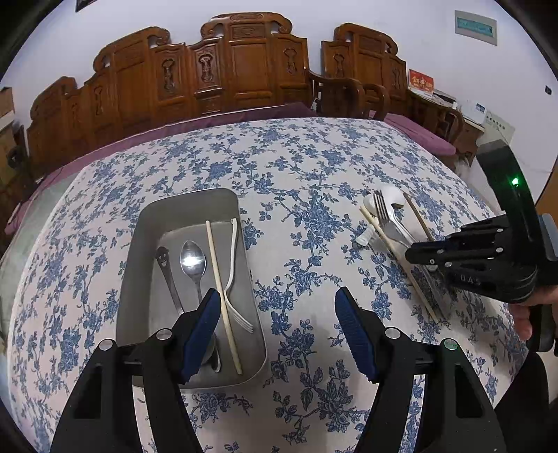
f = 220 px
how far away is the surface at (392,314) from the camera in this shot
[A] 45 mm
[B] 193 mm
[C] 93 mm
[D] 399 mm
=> B
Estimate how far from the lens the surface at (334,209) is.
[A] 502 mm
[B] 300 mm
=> B
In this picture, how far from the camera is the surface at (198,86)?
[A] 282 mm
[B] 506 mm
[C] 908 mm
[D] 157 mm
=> C
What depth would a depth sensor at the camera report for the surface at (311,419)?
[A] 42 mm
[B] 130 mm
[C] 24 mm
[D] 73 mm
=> B
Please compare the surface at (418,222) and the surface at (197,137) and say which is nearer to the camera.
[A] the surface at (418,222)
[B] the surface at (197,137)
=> A
